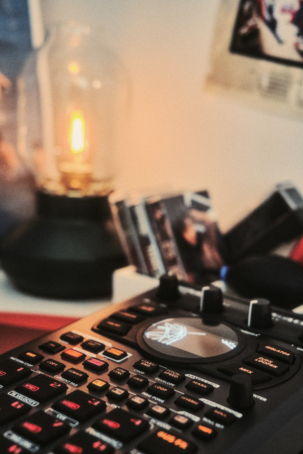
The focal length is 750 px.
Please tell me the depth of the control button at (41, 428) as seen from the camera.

31.5 cm.

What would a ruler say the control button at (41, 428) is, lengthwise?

2.4 cm.

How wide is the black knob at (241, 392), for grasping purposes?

1.0 cm.

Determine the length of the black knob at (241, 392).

1.6 cm.

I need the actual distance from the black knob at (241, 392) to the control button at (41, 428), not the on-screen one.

8.9 cm.

